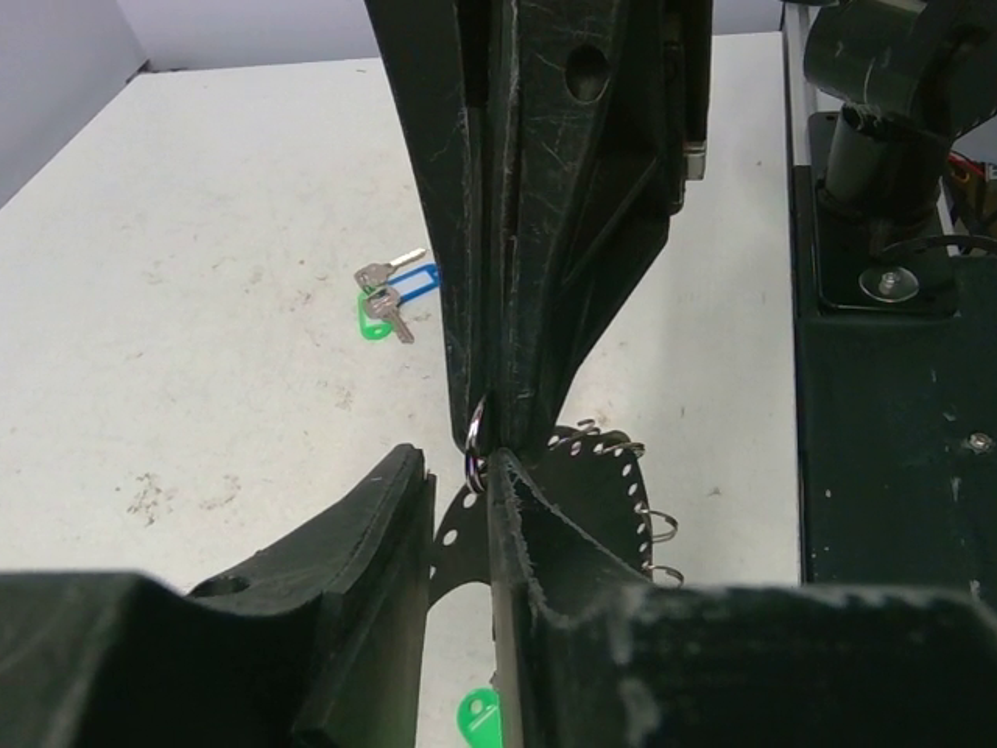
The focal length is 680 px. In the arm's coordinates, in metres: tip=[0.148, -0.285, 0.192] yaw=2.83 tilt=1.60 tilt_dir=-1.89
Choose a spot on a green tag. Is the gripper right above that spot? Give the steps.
Green tag: pixel (479, 709)
Going straight down, the gripper lands at: (539, 698)
Offset right in the picture ≈ -0.027 m
Offset up in the picture ≈ -0.004 m
Picture right, in the arm's axes = (cos(yaw), sin(yaw)) = (cos(2.83), sin(2.83)) = (-0.952, 0.307)
Picture up, in the arm's axes = (-sin(yaw), cos(yaw)) = (-0.307, -0.952)
Move = offset right × picture right + offset up × picture up = -0.027 × (-0.952, 0.307) + (-0.004) × (-0.307, -0.952) = (0.027, -0.004) m
Target = tip + move = (0.148, -0.285) + (0.027, -0.004) = (0.175, -0.289) m
Distance to move = √(0.027² + (-0.004)²) = 0.027 m
Lined up (within 0.02 m)? 0.027 ≥ 0.02, so no
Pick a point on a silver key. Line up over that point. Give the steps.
Silver key: pixel (382, 303)
Going straight down, the gripper lands at: (539, 698)
Offset right in the picture ≈ -0.093 m
Offset up in the picture ≈ 0.250 m
Picture right, in the arm's axes = (cos(yaw), sin(yaw)) = (cos(2.83), sin(2.83)) = (-0.952, 0.307)
Picture up, in the arm's axes = (-sin(yaw), cos(yaw)) = (-0.307, -0.952)
Move = offset right × picture right + offset up × picture up = -0.093 × (-0.952, 0.307) + 0.250 × (-0.307, -0.952) = (0.012, -0.267) m
Target = tip + move = (0.148, -0.285) + (0.012, -0.267) = (0.160, -0.552) m
Distance to move = √(0.012² + (-0.267)²) = 0.267 m
Lined up to begin with (within 0.02 m)? 0.267 ≥ 0.02, so no
